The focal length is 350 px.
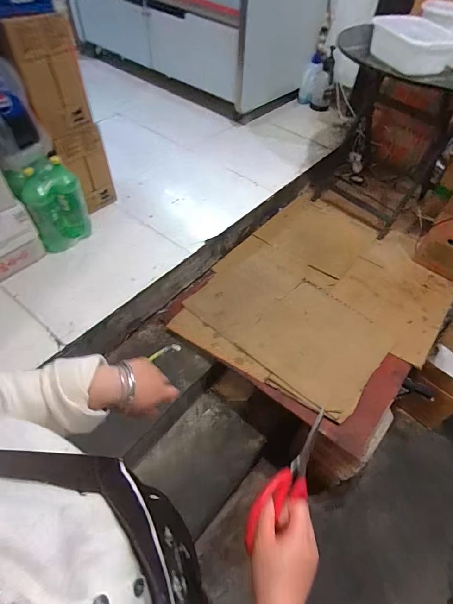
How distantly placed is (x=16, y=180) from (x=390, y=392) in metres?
1.50

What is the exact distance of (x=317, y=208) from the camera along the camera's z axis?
1924 mm

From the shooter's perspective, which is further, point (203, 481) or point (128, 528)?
point (203, 481)

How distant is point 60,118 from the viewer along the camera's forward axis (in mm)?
1286

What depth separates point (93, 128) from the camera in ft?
4.77

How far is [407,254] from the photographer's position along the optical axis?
65.42 inches

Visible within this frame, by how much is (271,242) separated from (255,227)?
0.14 meters

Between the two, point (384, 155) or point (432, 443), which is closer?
point (432, 443)

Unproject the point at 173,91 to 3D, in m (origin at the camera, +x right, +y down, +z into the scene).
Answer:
(-0.368, -1.489, 2.526)

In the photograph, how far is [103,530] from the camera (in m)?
0.25

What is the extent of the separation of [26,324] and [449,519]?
177.3cm

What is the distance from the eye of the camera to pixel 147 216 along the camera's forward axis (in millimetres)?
1657

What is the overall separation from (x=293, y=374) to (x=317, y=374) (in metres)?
0.08

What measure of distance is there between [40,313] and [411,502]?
164.4 centimetres

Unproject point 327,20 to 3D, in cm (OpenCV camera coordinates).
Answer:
(62.4, -173.2, 218.9)

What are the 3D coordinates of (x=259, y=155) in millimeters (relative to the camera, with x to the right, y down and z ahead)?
(192, -846, 2033)

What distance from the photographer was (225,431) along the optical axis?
1352 mm

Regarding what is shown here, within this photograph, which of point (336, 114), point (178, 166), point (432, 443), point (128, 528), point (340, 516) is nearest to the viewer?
point (128, 528)

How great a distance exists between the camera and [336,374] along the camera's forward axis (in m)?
1.22

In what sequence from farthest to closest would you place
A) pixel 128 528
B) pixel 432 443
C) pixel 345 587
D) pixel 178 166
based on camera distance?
pixel 178 166 > pixel 432 443 > pixel 345 587 > pixel 128 528

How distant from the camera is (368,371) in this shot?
1.24 m

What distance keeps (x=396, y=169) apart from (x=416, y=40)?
3.076 ft

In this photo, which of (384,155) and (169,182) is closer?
(169,182)
